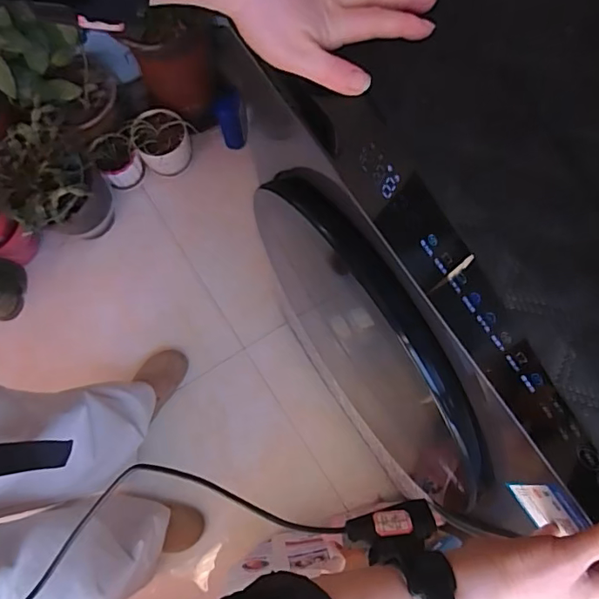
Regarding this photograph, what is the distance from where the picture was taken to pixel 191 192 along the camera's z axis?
1354 millimetres

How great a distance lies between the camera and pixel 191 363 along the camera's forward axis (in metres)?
1.184

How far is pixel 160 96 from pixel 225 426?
2.647ft

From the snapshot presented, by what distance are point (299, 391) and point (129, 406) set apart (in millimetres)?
369

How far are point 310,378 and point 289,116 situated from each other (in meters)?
0.669

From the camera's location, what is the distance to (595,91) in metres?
0.385

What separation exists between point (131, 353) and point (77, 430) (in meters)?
0.438

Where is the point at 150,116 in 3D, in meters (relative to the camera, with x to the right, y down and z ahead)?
(-0.356, -0.430, 1.288)

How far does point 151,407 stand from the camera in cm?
107.6

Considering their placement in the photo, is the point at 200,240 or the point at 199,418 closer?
the point at 199,418

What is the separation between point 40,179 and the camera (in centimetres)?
108.6

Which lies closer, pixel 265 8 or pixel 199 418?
pixel 265 8

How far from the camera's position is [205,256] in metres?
1.291

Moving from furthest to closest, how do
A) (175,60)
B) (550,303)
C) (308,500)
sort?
(175,60) → (308,500) → (550,303)

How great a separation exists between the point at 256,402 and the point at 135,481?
0.317 m

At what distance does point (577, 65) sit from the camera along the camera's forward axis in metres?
0.392

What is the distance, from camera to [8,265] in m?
1.131

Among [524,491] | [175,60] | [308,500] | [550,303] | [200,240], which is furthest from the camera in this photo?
[200,240]

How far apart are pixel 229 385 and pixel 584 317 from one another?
94.9 centimetres

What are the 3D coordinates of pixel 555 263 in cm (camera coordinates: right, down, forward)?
(16.4, -2.2, 31.8)

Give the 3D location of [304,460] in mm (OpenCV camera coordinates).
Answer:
(11, 363, 1088)

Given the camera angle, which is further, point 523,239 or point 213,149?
point 213,149

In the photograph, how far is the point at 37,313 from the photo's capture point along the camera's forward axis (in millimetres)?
1266
